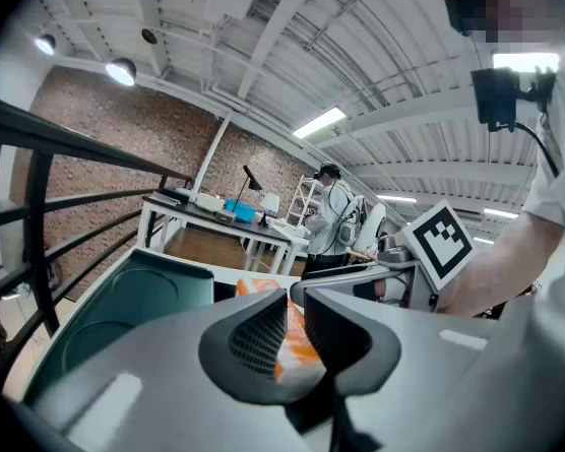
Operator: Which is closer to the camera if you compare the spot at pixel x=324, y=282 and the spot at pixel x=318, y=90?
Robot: the spot at pixel x=324, y=282
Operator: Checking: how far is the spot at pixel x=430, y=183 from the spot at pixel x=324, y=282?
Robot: about 4.66 metres
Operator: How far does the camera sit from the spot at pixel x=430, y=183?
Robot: about 2.77 metres
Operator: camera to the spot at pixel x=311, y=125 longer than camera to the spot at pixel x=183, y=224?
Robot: no
